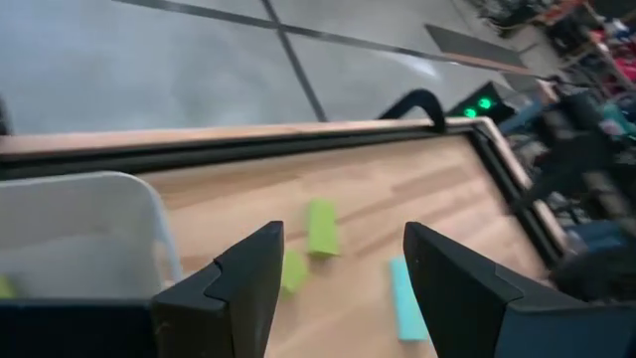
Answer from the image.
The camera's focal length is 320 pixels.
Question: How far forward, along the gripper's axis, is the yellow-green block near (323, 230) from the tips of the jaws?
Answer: 20.7 cm.

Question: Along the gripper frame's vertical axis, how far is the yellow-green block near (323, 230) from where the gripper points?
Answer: 10.9 cm down.

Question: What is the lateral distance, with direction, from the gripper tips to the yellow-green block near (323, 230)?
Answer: 0.7 cm to the left.

